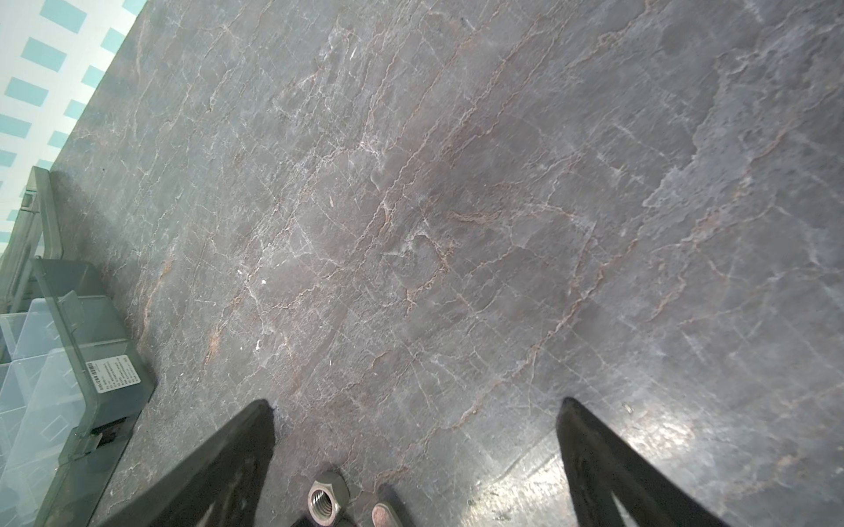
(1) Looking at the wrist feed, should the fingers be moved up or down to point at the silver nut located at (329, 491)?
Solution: Go down to aim at the silver nut located at (329, 491).
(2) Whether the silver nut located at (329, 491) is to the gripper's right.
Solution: no
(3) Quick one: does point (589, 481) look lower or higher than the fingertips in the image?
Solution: In the image, point (589, 481) appears lower than the fingertips.
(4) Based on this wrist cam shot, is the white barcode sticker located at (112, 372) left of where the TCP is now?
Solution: yes
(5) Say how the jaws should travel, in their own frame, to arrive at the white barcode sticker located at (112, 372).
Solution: The TCP reaches the white barcode sticker located at (112, 372) after a tool-frame translation of 27.3 cm left, 12.5 cm down and 13.6 cm forward.
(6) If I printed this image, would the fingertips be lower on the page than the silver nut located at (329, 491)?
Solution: No.
